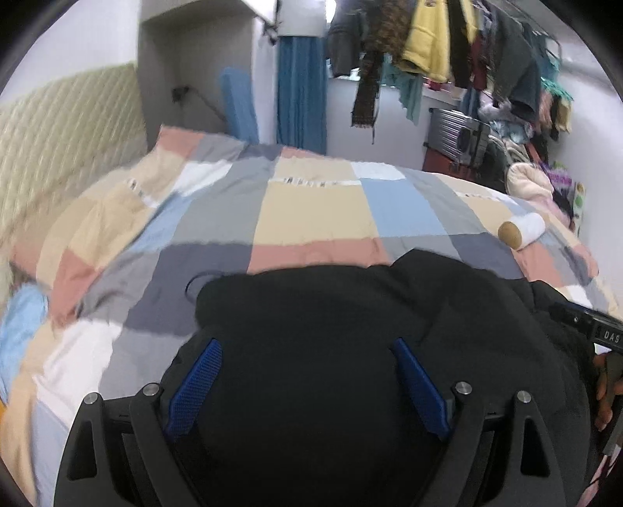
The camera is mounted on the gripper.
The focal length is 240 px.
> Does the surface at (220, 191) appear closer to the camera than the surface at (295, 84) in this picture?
Yes
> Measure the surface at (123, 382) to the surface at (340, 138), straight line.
226.1cm
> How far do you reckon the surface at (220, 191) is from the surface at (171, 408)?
56.2cm
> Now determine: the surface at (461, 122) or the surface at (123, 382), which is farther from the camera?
The surface at (461, 122)
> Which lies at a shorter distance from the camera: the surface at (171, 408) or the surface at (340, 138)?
The surface at (171, 408)
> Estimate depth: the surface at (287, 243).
41.5cm
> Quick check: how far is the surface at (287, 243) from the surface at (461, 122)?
182.6cm
